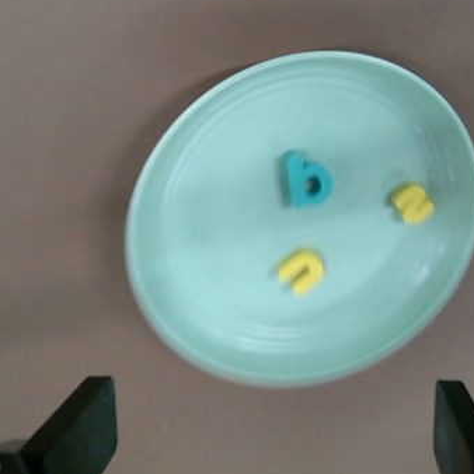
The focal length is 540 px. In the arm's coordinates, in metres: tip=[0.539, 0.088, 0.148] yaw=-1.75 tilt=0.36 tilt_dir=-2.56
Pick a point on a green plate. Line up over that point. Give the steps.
Green plate: at (188, 275)
Going straight down, the gripper lands at: (224, 209)
Gap right in the image ≈ -0.023 m
Gap up in the image ≈ -0.037 m
Image right, in the arm's axes = (cos(yaw), sin(yaw)) = (cos(-1.75), sin(-1.75)) = (-0.178, -0.984)
Image up, in the arm's axes = (-sin(yaw), cos(yaw)) = (0.984, -0.178)
Move = gap right * image right + gap up * image up = -0.023 * (-0.178, -0.984) + (-0.037) * (0.984, -0.178) = (-0.032, 0.029) m
New position = tip + move = (0.539, 0.088) + (-0.032, 0.029) = (0.507, 0.117) m
Distance to move = sqrt((-0.032)^2 + 0.029^2) = 0.043 m
Lined up before moving (within 0.02 m)? 0.043 >= 0.02, so no
